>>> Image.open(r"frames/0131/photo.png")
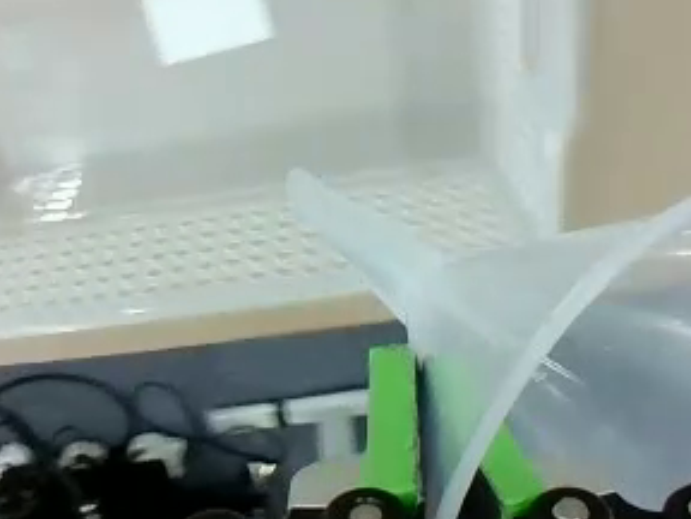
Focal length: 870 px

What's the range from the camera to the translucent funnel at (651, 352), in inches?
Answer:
It's roughly 6.7 inches from the lens.
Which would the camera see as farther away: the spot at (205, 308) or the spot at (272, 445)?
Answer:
The spot at (272, 445) is the more distant one.
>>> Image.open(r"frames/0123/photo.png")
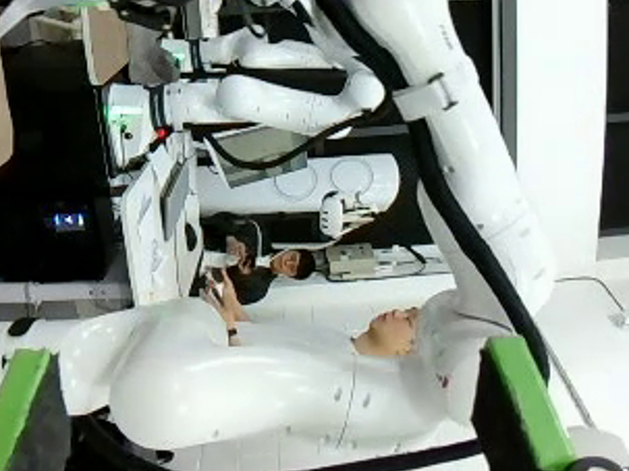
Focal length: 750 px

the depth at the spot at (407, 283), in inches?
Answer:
It's about 184.3 inches away.
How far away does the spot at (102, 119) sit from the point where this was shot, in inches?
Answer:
Its depth is about 71.7 inches.
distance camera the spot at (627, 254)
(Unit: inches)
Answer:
186.6 inches from the camera.
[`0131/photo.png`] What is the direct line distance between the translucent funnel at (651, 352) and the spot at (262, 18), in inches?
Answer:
Somewhere around 10.1 inches.
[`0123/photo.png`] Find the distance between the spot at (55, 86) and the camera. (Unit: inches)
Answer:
Close to 86.9 inches.
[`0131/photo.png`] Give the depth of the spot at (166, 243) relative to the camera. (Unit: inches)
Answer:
Its depth is about 15.9 inches.
